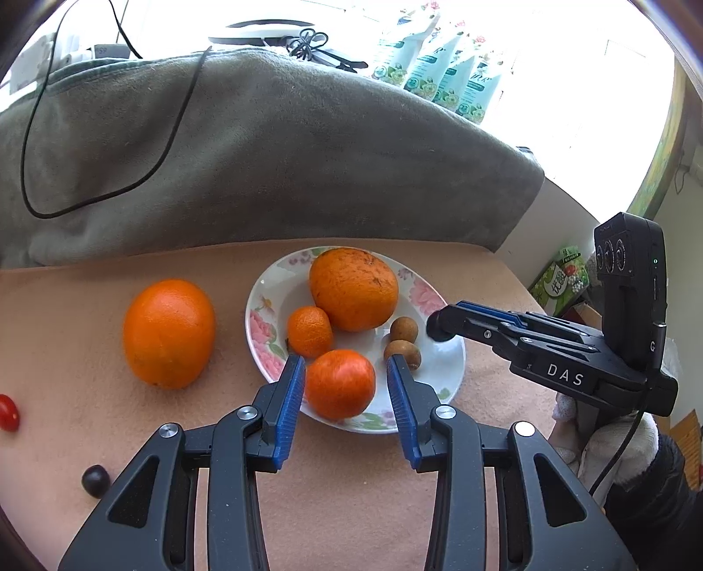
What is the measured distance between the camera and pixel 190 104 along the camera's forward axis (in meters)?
0.14

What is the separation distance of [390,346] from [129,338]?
18.5 cm

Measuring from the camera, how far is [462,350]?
0.688ft

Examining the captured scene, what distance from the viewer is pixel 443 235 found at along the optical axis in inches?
14.54

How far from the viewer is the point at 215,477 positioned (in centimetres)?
4.8

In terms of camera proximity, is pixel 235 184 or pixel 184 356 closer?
pixel 184 356

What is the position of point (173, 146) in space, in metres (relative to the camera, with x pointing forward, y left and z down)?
(0.157, 0.135, -0.114)

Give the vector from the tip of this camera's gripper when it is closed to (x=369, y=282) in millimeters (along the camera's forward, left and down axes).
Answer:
(64, -17, -42)

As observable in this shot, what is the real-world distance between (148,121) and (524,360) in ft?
0.95

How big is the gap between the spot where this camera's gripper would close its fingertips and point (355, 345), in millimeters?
89

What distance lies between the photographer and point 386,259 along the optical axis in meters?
0.27

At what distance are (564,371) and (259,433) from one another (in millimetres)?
132

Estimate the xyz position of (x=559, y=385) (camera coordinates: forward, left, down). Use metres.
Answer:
(0.094, -0.103, 0.045)

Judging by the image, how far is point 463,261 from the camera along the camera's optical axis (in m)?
0.37

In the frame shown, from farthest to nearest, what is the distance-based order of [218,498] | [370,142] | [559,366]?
[370,142] → [559,366] → [218,498]

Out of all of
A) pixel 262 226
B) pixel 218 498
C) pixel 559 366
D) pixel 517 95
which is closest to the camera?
pixel 218 498

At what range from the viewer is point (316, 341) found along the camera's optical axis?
0.601ft

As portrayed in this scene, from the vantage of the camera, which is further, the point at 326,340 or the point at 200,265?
the point at 200,265

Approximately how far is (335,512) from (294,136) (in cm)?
26.6

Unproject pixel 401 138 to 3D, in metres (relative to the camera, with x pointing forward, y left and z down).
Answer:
(0.226, -0.053, -0.148)

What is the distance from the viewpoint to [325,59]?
198mm

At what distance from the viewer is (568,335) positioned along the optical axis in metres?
0.14

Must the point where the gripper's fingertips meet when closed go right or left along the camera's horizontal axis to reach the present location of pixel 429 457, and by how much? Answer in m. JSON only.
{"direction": "right", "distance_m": 0.024}

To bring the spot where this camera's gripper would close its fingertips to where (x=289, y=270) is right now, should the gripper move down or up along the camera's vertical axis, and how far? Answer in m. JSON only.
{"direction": "up", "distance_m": 0.053}

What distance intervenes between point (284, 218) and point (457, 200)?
0.22 meters

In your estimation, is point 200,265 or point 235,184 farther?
point 200,265

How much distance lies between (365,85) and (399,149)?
0.245 feet
